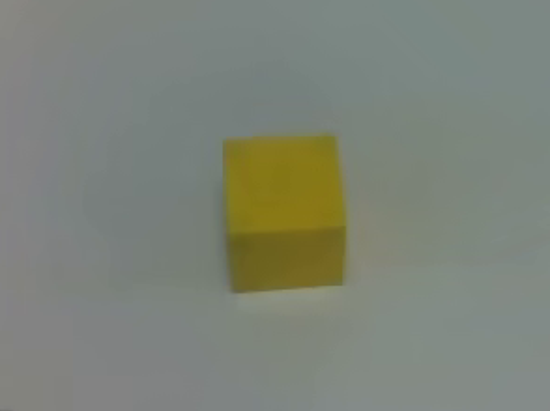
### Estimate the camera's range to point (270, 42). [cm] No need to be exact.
It's about 47 cm away.

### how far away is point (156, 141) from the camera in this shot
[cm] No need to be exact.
It's roughly 45 cm from the lens.

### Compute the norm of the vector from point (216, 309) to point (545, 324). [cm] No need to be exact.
My estimate is 12 cm.

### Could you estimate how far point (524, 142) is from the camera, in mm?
The camera is 441 mm from point (524, 142).

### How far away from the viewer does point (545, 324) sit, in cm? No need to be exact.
It's about 40 cm away.

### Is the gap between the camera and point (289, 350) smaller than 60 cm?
Yes.

